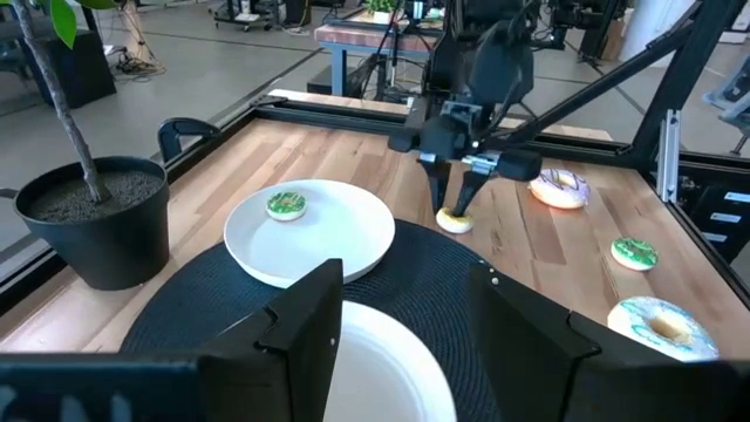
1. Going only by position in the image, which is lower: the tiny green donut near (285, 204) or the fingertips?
The fingertips.
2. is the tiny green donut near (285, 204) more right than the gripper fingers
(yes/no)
no
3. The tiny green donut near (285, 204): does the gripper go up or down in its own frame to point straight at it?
Down.
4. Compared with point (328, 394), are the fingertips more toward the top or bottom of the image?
Top.
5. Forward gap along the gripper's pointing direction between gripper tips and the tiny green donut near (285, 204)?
Approximately 36.2cm.
